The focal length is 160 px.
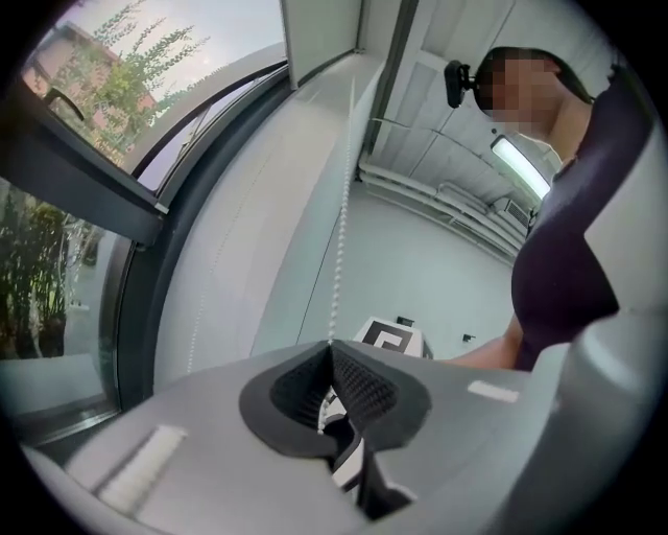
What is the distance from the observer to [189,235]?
266 millimetres

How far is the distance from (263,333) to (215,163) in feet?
1.240

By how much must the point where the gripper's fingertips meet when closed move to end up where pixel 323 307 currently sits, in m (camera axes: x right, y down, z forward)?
(-0.078, 0.396, 1.490)

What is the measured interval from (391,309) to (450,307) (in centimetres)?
91.2

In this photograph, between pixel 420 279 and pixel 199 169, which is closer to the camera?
pixel 199 169

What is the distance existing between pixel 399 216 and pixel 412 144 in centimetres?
92.3

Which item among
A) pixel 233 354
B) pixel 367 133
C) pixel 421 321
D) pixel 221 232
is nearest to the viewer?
pixel 233 354

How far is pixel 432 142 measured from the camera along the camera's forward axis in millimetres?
1266

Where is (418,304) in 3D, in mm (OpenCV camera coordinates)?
(1092, 496, 1770)

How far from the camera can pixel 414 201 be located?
200.1 centimetres

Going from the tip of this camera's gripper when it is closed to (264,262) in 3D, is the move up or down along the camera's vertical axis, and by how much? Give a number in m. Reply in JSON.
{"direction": "up", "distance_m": 0.056}

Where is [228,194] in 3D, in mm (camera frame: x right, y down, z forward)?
(-216, -148, 286)

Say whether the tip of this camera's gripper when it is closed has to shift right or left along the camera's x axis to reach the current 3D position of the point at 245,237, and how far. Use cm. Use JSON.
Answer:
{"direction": "left", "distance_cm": 16.2}

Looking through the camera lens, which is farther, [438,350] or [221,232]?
[438,350]

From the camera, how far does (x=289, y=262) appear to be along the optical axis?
11.86 inches

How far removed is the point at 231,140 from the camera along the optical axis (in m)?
0.280

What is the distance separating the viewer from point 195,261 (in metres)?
0.257

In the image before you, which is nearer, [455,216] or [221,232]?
[221,232]

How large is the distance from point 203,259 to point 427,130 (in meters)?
2.058

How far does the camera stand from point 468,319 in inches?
69.77

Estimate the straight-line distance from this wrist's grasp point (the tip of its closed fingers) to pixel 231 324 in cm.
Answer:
22.5

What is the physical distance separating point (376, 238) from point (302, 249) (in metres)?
1.690

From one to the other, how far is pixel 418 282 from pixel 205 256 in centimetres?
209.0

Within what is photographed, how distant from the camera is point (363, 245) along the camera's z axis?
187.1cm

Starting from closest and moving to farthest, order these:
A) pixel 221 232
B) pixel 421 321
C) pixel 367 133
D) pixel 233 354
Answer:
pixel 233 354 < pixel 221 232 < pixel 367 133 < pixel 421 321

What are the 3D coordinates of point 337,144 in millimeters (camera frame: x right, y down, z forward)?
(20, -298, 336)

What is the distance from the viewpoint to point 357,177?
198.0cm
